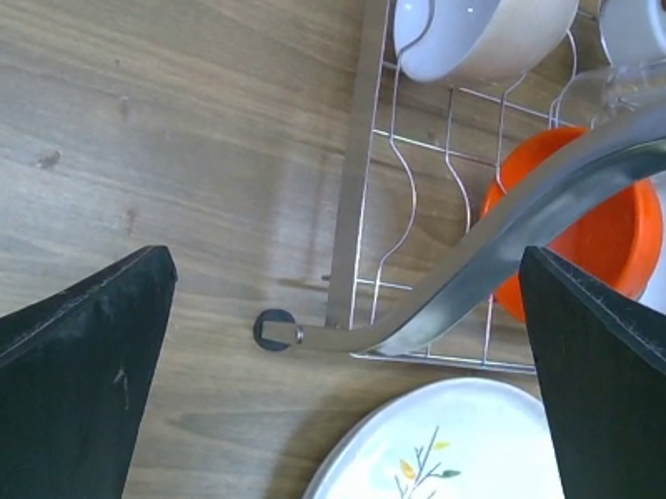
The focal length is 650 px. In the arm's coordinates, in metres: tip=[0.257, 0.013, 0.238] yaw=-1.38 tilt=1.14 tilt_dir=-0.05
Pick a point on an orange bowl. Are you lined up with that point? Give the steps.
Orange bowl: at (613, 242)
Spot straight below the gripper: (165, 291)
Offset right in the picture ≈ 0.201 m
Offset up in the picture ≈ 0.025 m
Picture right, in the arm's axes = (cos(yaw), sin(yaw)) = (cos(-1.38), sin(-1.38)) = (0.190, -0.982)
Picture up, in the arm's axes = (-sin(yaw), cos(yaw)) = (0.982, 0.190)
Move = offset right × picture right + offset up × picture up = 0.201 × (0.190, -0.982) + 0.025 × (0.982, 0.190) = (0.063, -0.193) m
New position = tip + move = (0.257, 0.013) + (0.063, -0.193) = (0.320, -0.180) m
Length of the move = √(0.063² + (-0.193)²) = 0.203 m
Lined up (within 0.02 m)? 0.203 ≥ 0.02, so no
